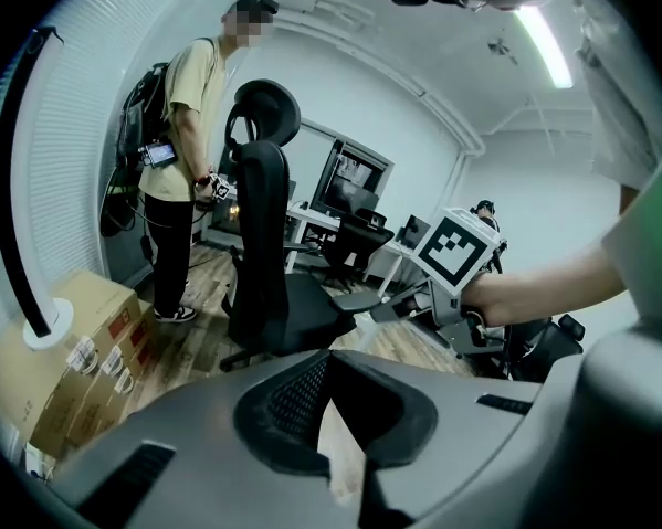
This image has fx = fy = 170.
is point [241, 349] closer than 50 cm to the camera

No

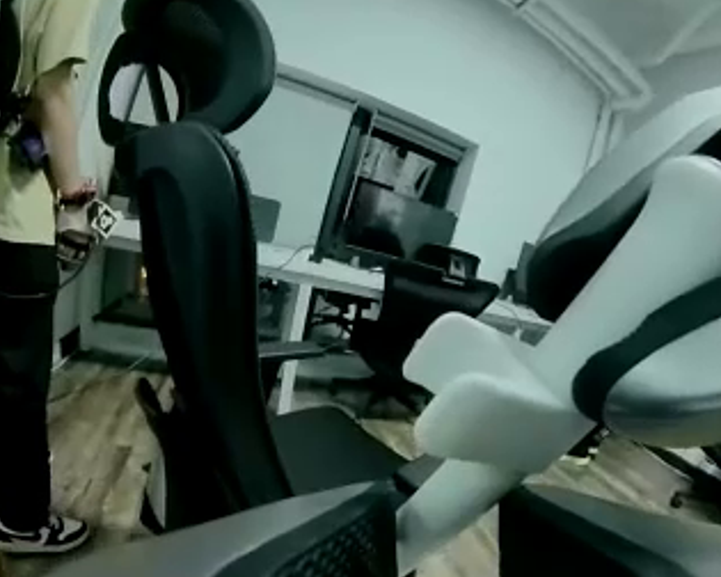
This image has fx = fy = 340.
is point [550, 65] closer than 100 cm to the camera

No

